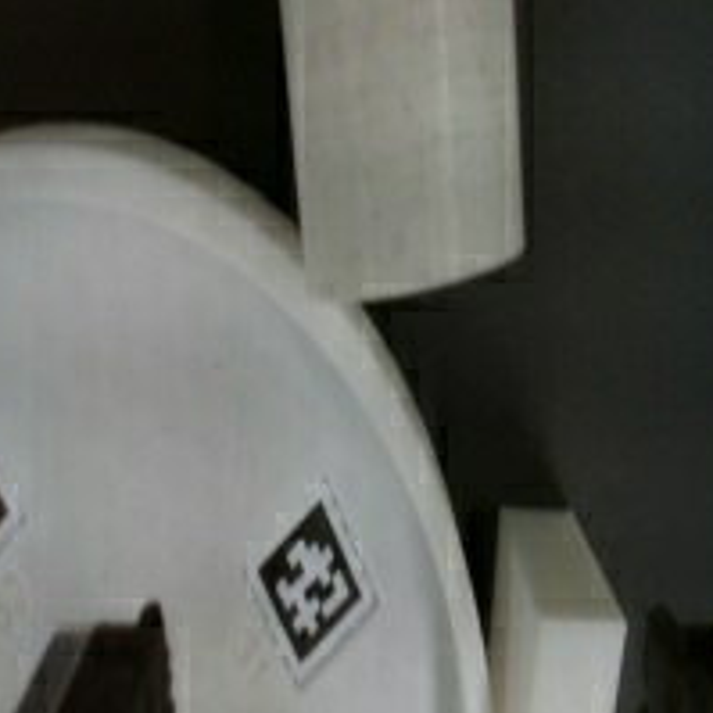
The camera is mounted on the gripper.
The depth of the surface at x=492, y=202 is 9.3 centimetres.
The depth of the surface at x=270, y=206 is 13.4 centimetres.
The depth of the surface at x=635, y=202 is 14.0 centimetres.
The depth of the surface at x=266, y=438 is 13.9 centimetres.
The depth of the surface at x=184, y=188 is 11.5 centimetres.
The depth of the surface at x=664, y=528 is 15.8 centimetres.
